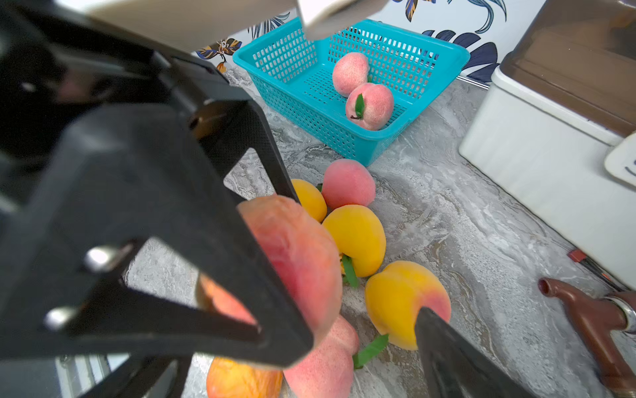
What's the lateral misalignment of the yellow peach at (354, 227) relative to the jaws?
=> right by 2.0 inches
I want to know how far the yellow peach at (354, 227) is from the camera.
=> roughly 9.8 inches
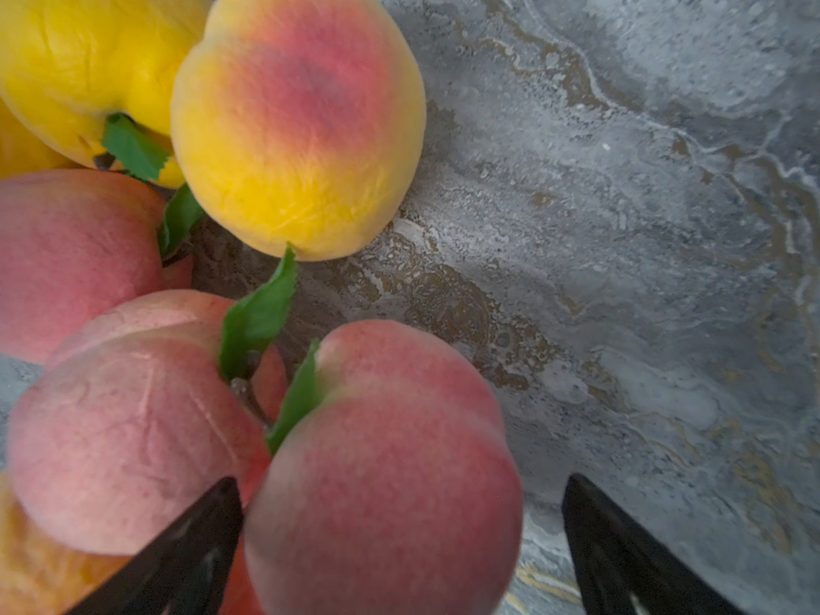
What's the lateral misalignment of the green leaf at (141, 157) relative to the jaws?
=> left by 3.5 inches
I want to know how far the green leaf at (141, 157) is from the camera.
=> roughly 4.5 inches
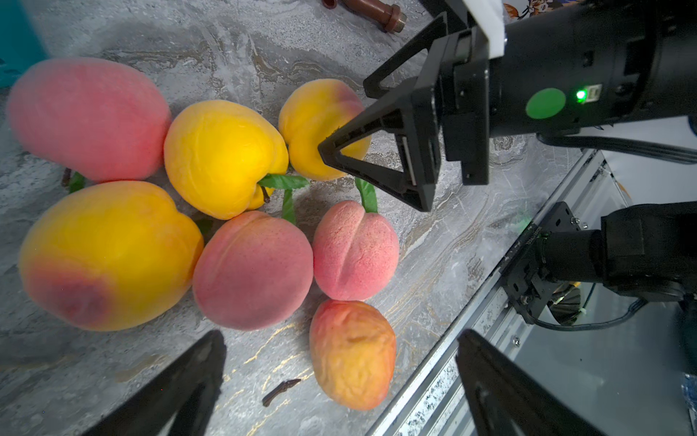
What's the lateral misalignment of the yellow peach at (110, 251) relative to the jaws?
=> left by 4.7 inches
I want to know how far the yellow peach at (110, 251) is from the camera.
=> roughly 4.9 inches
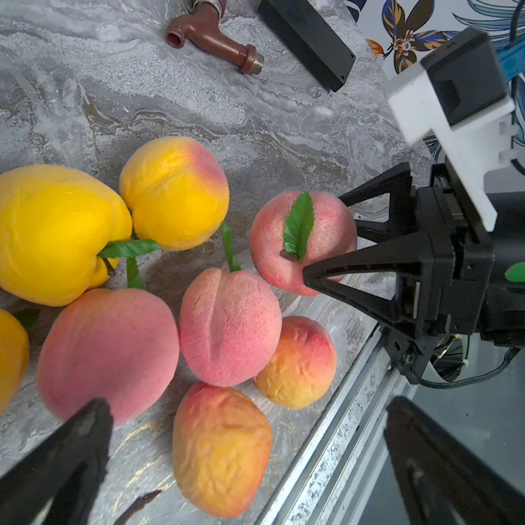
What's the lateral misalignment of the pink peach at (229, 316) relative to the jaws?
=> left by 0.5 inches
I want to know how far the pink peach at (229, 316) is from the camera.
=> roughly 7.3 inches
